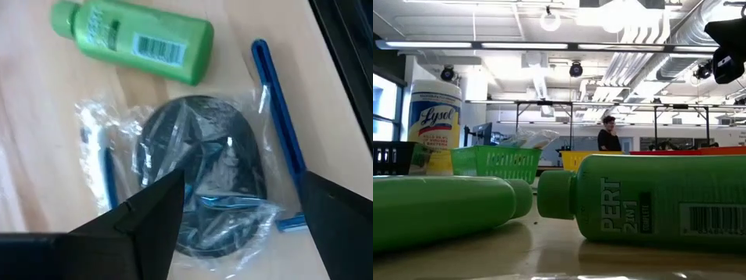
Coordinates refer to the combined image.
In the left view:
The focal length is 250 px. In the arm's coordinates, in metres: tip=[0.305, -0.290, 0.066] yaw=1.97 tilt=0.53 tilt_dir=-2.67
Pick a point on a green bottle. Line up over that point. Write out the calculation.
Green bottle: at (135, 42)
Where the gripper would land: (239, 186)
Gap right in the image ≈ -0.059 m
Gap up in the image ≈ 0.084 m
Image right, in the arm's axes = (cos(yaw), sin(yaw)) = (cos(1.97), sin(1.97)) = (-0.389, 0.921)
Image up, in the arm's axes = (-sin(yaw), cos(yaw)) = (-0.921, -0.389)
Move = gap right × image right + gap up × image up = -0.059 × (-0.389, 0.921) + 0.084 × (-0.921, -0.389) = (-0.054, -0.087) m
New position = tip + move = (0.305, -0.290) + (-0.054, -0.087) = (0.251, -0.377) m
Distance to move = √((-0.054)² + (-0.087)²) = 0.102 m
Lined up to begin with (within 0.02 m)? 0.102 ≥ 0.02, so no
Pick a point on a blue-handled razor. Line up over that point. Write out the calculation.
Blue-handled razor: at (282, 118)
Where the gripper would land: (239, 186)
Gap right in the image ≈ 0.029 m
Gap up in the image ≈ 0.043 m
Image right, in the arm's axes = (cos(yaw), sin(yaw)) = (cos(1.97), sin(1.97)) = (-0.389, 0.921)
Image up, in the arm's axes = (-sin(yaw), cos(yaw)) = (-0.921, -0.389)
Move = gap right × image right + gap up × image up = 0.029 × (-0.389, 0.921) + 0.043 × (-0.921, -0.389) = (-0.051, 0.010) m
New position = tip + move = (0.305, -0.290) + (-0.051, 0.010) = (0.254, -0.280) m
Distance to move = √((-0.051)² + 0.010²) = 0.052 m
Lined up to begin with (within 0.02 m)? 0.052 ≥ 0.02, so no
